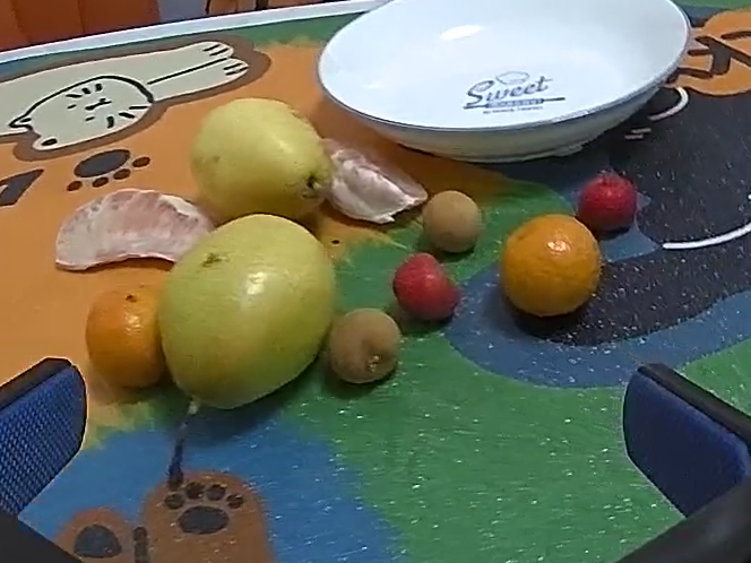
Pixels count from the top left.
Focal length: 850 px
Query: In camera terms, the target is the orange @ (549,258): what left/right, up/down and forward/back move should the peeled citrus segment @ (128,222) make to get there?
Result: right 0.183 m, then down 0.006 m, then back 0.109 m
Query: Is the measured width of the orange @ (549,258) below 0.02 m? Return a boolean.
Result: false
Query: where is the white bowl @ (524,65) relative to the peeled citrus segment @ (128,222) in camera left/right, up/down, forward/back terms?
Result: right 0.214 m, then up 0.088 m, then forward 0.084 m
